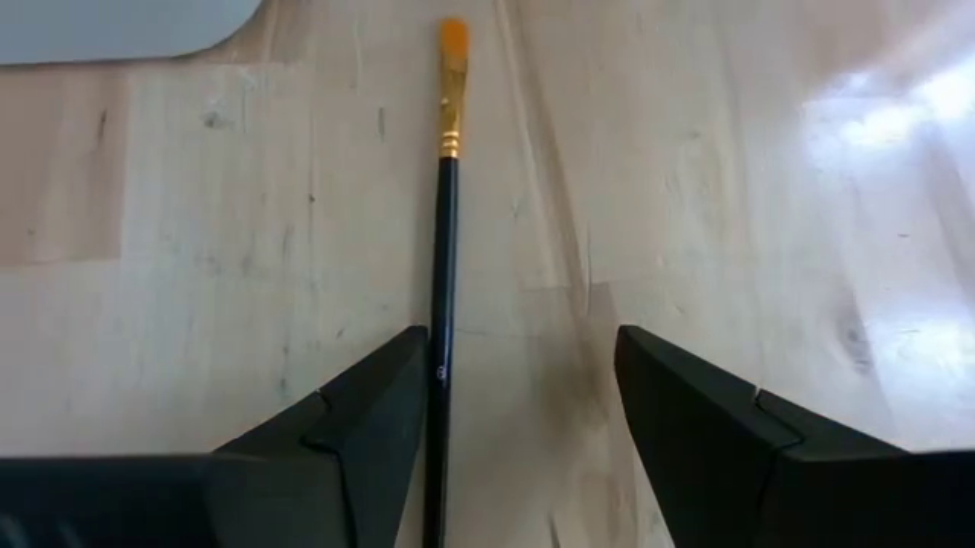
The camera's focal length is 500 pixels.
please estimate depth for the thin dark-handled brush
Report lengths in inches.
4.5 inches, roughly.
Does the ray from the fingers go within 1 inch of the thin dark-handled brush? Yes or no?
no
